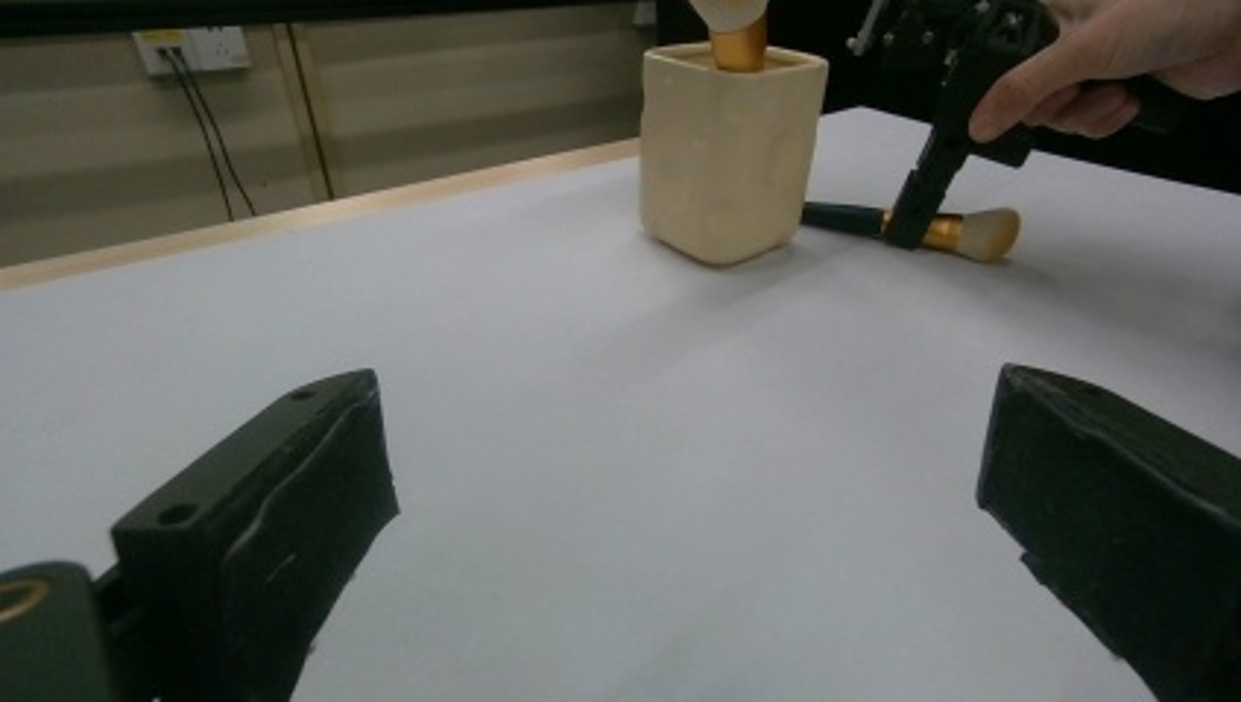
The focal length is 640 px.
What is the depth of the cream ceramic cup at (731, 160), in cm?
34.4
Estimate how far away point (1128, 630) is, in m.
0.069
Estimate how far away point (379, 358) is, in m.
0.292
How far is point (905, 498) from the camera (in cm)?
22.7
